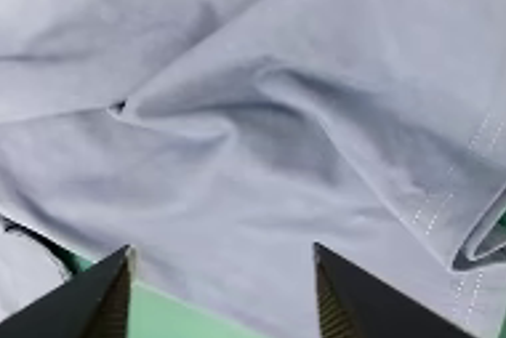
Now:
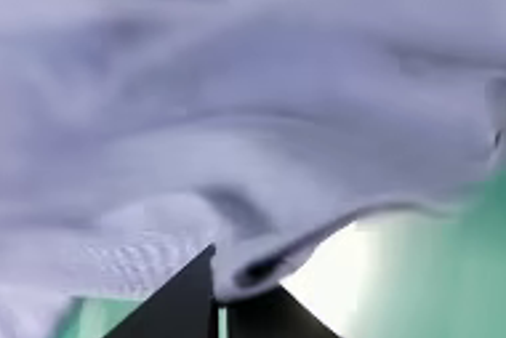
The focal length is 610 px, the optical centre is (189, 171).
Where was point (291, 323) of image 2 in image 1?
on the gripper
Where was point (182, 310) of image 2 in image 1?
on the gripper
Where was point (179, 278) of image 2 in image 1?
on the gripper
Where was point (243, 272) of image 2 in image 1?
on the gripper
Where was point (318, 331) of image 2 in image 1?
on the gripper
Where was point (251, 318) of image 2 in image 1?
on the gripper
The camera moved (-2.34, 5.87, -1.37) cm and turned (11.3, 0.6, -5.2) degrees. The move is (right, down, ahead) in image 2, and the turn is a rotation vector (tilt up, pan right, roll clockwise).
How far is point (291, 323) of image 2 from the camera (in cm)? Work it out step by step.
In image 1: it moves with the camera, so can't triangulate
Estimated depth ≈ 11.6 cm
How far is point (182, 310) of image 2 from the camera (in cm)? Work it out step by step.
In image 1: it moves with the camera, so can't triangulate
Estimated depth ≈ 12.4 cm
